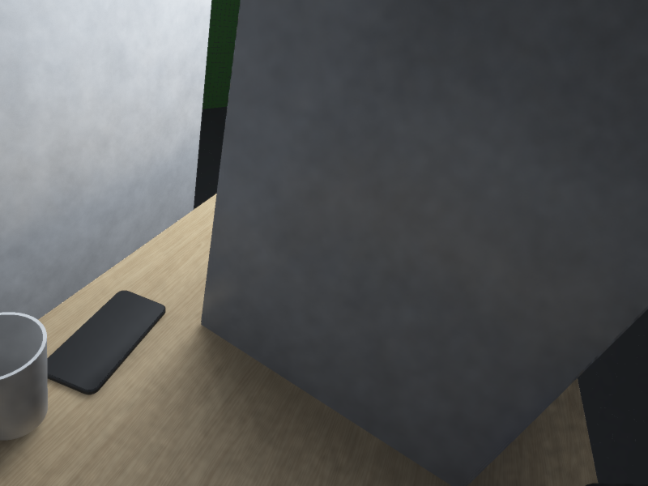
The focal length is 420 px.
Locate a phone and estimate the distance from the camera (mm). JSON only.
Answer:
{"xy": [104, 342], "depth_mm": 517}

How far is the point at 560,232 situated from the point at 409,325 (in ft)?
0.547

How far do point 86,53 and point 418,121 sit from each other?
520 mm

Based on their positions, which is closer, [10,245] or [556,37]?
[556,37]

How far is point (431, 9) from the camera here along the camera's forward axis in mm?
290

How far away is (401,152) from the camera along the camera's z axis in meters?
0.345

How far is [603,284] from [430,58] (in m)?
0.215

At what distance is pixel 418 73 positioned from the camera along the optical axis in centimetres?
31.2

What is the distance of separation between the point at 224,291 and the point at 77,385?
19.0 centimetres

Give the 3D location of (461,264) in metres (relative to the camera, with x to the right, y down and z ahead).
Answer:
(0.120, 0.019, 0.364)

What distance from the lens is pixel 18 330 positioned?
0.408 m

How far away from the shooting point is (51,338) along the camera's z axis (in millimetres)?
512

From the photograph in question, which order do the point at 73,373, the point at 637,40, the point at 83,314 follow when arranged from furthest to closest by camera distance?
the point at 83,314 → the point at 73,373 → the point at 637,40

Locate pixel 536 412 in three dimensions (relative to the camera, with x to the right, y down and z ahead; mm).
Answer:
(202, 161, 395)

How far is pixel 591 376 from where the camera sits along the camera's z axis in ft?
6.109

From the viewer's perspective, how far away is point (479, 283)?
0.364 meters

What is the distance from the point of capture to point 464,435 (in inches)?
17.71

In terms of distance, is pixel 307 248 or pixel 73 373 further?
pixel 73 373
